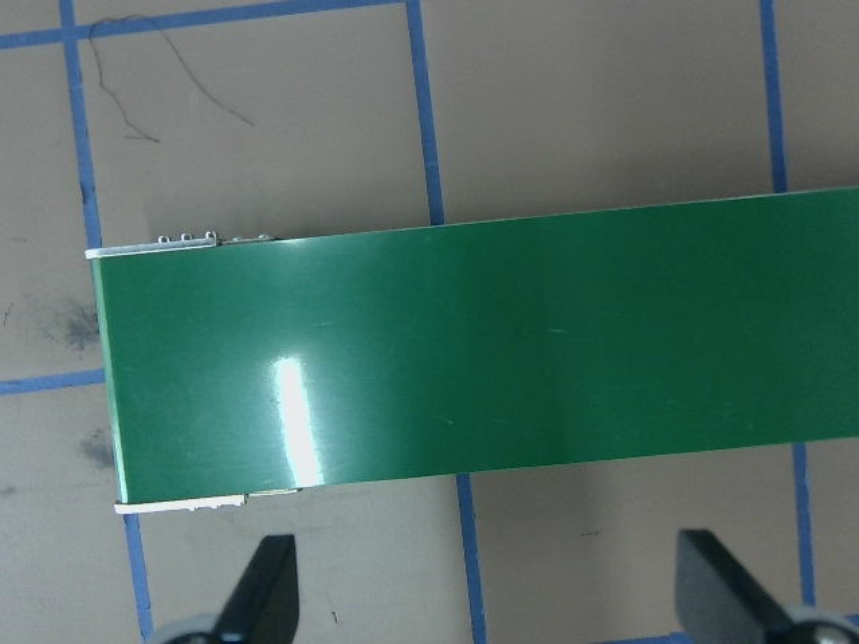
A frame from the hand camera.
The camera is 0.44 m above the work surface.
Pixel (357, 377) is 0.07 m above the work surface.
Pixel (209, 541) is 0.00 m above the work surface.
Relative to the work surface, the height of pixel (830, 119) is 0.00 m.
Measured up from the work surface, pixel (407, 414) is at 0.07 m.
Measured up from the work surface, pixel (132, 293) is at 0.07 m.
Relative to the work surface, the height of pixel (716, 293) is 0.07 m.
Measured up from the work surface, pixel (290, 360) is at 0.07 m.
